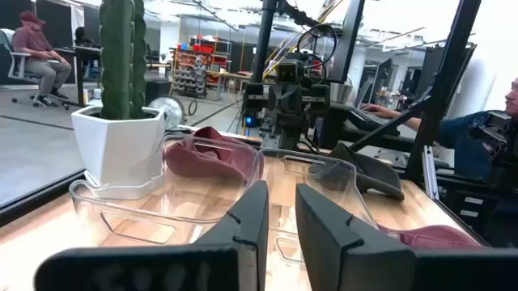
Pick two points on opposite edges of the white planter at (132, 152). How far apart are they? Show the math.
True span ≈ 13.8 cm
Opposite edges: (80, 152), (162, 152)
Apparent span = 162 - 80 = 82 px
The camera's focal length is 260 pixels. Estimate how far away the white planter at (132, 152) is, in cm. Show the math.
Depth = focal length * true span / apparent span = 260 * 13.8 / 82 = 43.8 cm
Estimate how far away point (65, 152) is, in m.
2.406
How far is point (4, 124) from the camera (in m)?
2.736
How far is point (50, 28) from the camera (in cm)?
347.9
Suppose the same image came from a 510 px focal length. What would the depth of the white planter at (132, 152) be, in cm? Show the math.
Depth = focal length * true span / apparent span = 510 * 13.8 / 82 = 85.8 cm
